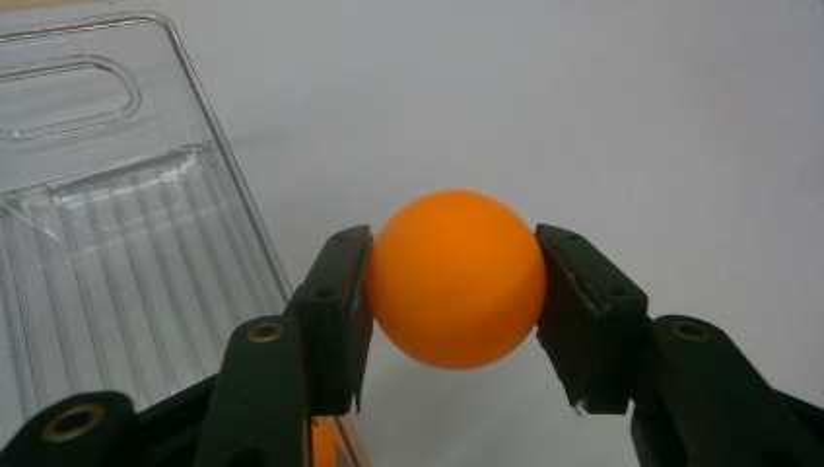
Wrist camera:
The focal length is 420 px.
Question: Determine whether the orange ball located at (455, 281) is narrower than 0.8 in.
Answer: Nope.

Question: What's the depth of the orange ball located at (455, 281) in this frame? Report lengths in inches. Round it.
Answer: Estimated at 3 in.

